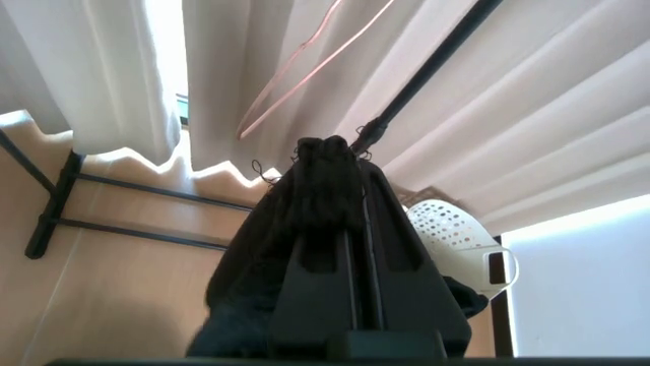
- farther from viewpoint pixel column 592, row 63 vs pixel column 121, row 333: Pixel column 121, row 333
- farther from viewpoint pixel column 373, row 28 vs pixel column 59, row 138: Pixel column 59, row 138
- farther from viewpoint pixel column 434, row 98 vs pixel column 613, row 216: Pixel column 613, row 216
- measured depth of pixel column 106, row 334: 0.997 m
